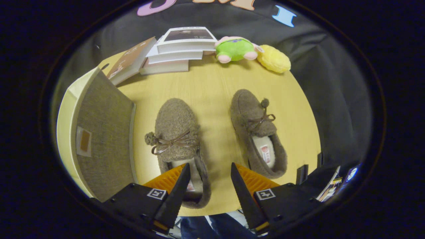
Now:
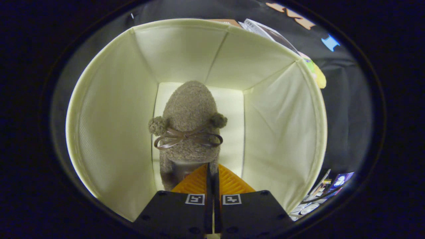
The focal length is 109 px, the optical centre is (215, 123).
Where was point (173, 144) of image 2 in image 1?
moved
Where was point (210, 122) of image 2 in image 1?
moved
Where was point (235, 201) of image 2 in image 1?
on the gripper
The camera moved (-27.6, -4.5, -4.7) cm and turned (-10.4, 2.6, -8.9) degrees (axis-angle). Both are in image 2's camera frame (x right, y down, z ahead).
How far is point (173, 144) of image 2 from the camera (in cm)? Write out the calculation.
Match in image 1: it moved, so can't triangulate
Estimated depth: about 11.2 cm
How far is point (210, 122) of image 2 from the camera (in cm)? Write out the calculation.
Match in image 1: it moved, so can't triangulate
Estimated depth: about 12.1 cm
